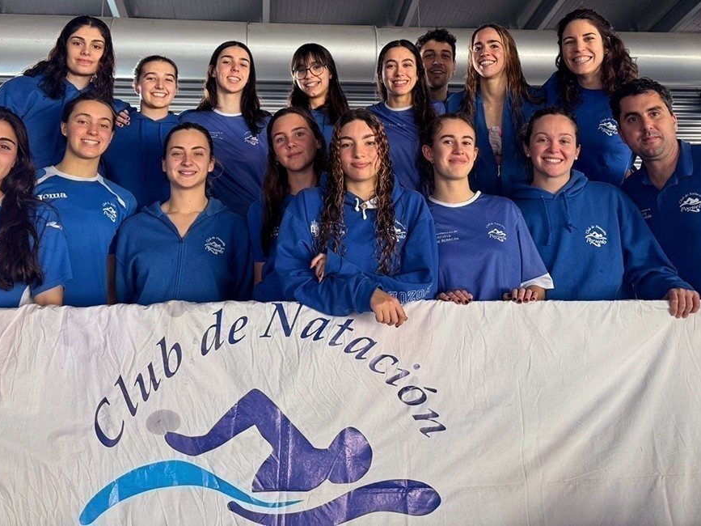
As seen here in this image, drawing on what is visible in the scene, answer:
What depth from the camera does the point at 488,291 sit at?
257 cm

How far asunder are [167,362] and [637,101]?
2.34 m

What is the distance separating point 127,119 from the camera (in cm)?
348

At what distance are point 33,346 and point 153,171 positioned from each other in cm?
145

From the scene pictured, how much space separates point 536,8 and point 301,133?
14.6 ft

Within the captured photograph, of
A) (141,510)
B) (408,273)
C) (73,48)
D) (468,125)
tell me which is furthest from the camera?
(73,48)

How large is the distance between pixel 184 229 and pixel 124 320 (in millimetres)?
649

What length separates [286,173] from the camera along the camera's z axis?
3.11 meters

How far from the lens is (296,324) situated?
2.31 metres

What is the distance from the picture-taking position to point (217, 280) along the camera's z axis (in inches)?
110

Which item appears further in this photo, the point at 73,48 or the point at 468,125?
the point at 73,48

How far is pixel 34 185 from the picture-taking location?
2.75 m

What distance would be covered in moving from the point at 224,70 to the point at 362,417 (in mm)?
2287

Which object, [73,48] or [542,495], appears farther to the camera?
[73,48]

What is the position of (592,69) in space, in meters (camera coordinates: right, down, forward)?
(1.30, -1.03, 3.41)

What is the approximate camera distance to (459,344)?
230 centimetres

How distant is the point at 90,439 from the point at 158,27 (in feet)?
14.5

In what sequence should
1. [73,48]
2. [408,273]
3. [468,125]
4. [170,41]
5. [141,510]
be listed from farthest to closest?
[170,41], [73,48], [468,125], [408,273], [141,510]

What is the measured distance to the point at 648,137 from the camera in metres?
2.84

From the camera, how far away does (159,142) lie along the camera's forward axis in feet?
11.4

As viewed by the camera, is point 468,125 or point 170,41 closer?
point 468,125

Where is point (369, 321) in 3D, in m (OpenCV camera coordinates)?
(0.07, 0.21, 2.32)

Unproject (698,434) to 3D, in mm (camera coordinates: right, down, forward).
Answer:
(1219, 599, 2226)
